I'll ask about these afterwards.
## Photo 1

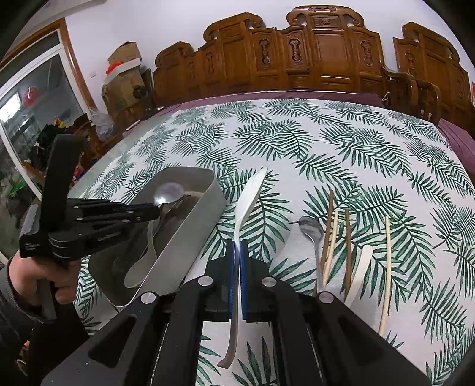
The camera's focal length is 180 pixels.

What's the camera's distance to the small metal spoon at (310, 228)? 203 mm
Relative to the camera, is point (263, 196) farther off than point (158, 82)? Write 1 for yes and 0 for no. 0
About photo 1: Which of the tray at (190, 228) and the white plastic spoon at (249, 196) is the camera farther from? the tray
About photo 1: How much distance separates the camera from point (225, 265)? 93 mm
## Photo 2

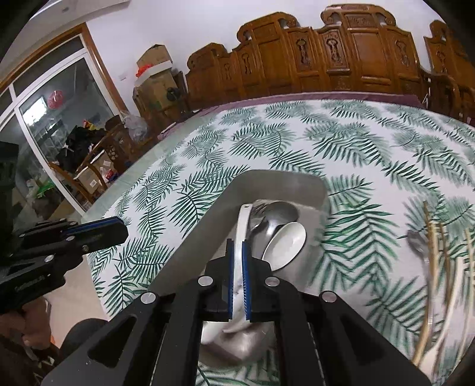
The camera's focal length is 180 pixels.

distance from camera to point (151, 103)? 1604 mm
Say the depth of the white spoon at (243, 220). 218 mm
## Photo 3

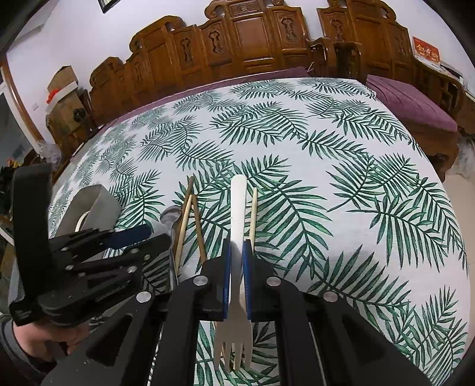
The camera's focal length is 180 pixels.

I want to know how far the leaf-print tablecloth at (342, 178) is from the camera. 196 mm
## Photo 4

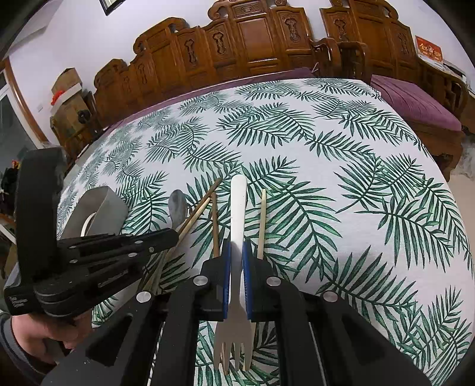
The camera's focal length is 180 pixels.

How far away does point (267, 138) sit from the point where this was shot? 288 mm
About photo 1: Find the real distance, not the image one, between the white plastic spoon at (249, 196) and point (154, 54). 2192 mm
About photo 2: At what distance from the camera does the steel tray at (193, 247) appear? 197 mm
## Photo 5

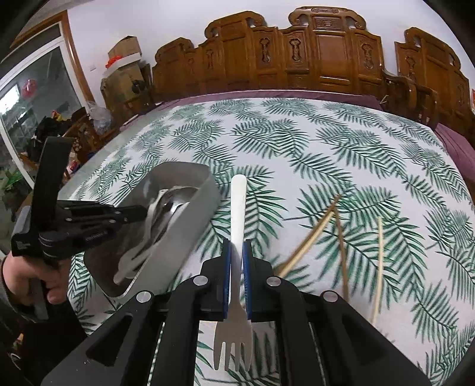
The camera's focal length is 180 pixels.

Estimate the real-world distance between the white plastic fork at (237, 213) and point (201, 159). 264 mm
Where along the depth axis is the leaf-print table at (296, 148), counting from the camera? 324 mm
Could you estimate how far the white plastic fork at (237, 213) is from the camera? 133 mm
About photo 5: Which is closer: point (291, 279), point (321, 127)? point (291, 279)
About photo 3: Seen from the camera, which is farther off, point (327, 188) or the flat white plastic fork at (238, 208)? point (327, 188)
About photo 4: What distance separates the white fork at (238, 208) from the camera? 135 mm
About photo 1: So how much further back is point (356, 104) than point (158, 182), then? 147 mm
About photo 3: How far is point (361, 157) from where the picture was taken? 209 mm
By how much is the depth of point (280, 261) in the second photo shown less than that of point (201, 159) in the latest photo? 192 mm
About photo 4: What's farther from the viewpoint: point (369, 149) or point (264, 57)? point (264, 57)
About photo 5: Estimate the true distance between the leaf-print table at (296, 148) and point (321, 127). 119 mm
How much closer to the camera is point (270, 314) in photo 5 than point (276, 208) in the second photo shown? 164 mm
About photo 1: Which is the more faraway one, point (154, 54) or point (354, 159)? point (154, 54)
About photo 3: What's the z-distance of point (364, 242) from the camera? 144 mm
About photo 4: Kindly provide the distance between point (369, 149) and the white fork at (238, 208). 227 mm
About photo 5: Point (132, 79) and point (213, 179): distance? 2047 mm
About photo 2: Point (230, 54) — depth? 1189 mm
